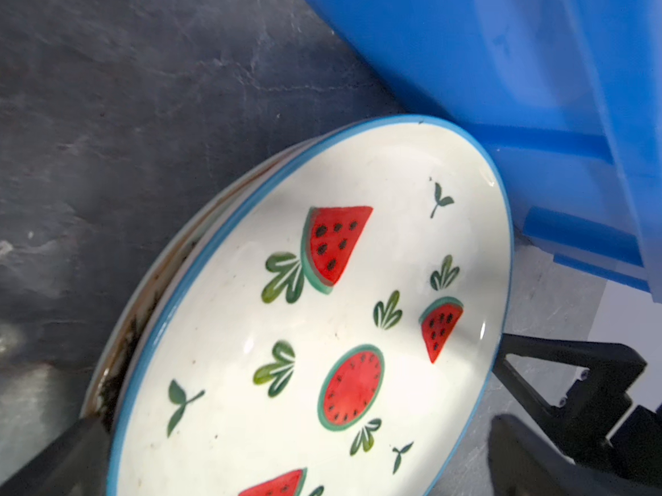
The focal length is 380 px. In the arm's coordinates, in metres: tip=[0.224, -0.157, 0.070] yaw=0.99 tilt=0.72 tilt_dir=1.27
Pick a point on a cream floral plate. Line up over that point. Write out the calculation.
Cream floral plate: at (322, 333)
Going straight down, the gripper lands at: (210, 369)
Gap right in the picture ≈ 0.049 m
Gap up in the picture ≈ -0.006 m (measured parallel to the ground, though from here the point appears above the landing spot)
Picture right, in the arm's axes = (cos(yaw), sin(yaw)) = (cos(0.99), sin(0.99)) = (0.549, 0.836)
Picture up, in the arm's axes = (-sin(yaw), cos(yaw)) = (-0.836, 0.549)
Move = gap right * picture right + gap up * picture up = 0.049 * (0.549, 0.836) + (-0.006) * (-0.836, 0.549) = (0.032, 0.038) m
Target = tip + move = (0.224, -0.157) + (0.032, 0.038) = (0.256, -0.119) m
Distance to move = sqrt(0.032^2 + 0.038^2) = 0.050 m
Lined up before moving (within 0.02 m)? 0.050 >= 0.02, so no
